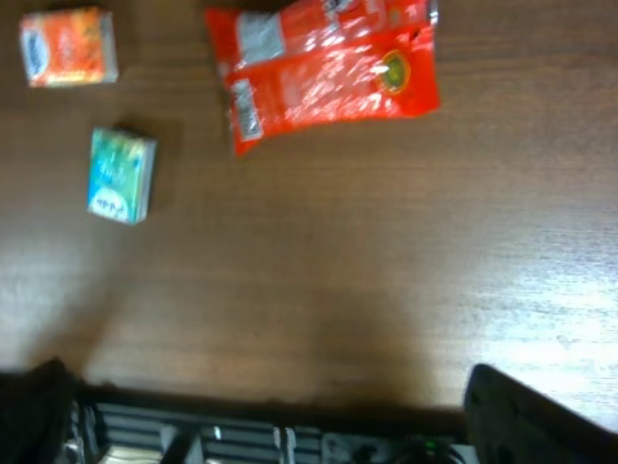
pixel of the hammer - Not in view
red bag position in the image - x=325, y=67
